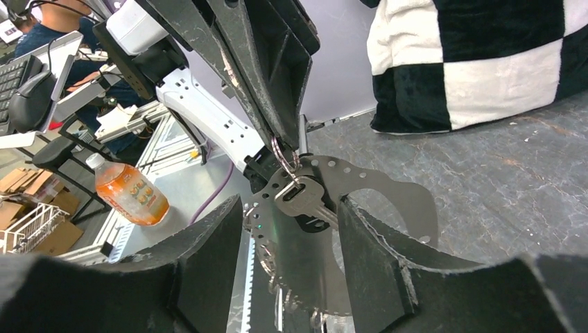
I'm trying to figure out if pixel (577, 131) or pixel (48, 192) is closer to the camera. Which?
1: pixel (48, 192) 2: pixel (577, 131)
2
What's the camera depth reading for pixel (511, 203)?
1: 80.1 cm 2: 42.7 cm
2
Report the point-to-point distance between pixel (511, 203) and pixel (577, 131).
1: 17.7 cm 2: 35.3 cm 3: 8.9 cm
1
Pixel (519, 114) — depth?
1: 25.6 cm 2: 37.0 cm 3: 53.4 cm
3
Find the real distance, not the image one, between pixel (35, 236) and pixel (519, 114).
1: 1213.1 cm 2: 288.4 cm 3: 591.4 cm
2
